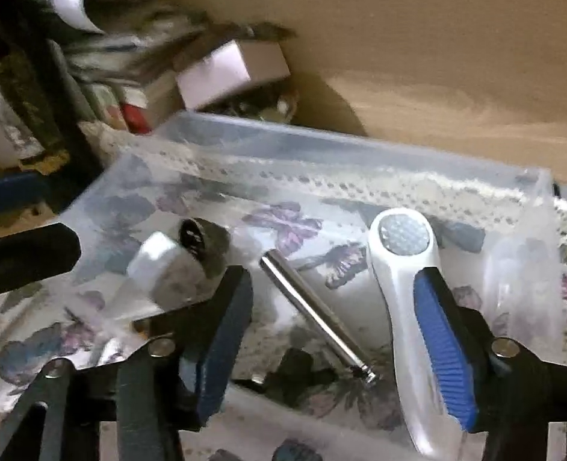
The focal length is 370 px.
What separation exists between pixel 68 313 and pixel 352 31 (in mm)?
314

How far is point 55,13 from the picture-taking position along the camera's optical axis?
0.766 ft

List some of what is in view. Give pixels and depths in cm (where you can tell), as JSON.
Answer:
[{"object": "metal rod", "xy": [316, 317], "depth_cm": 20.0}, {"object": "small black adapter", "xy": [298, 379], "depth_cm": 19.0}, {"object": "clear plastic bin", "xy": [340, 147]}, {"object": "white plug adapter", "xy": [159, 268], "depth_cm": 21.2}, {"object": "dark wine bottle", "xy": [16, 57]}]

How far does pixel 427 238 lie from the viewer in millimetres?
195

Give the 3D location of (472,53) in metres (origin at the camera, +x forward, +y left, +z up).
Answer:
(0.237, -0.145, 0.135)

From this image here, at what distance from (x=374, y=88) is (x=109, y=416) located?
12.08 inches

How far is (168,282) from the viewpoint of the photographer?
0.214 m

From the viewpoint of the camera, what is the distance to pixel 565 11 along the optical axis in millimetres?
174

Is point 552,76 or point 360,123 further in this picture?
point 360,123

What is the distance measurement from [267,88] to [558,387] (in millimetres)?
302

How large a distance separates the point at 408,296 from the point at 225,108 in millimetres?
215

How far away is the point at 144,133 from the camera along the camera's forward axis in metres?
0.307

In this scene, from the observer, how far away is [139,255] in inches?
8.65

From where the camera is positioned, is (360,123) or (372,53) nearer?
(372,53)

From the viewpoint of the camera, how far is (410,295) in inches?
7.12

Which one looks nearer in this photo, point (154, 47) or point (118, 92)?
point (154, 47)

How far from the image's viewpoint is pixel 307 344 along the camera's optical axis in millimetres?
204

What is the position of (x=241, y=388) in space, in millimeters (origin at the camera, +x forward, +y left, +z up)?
(190, 25, -87)
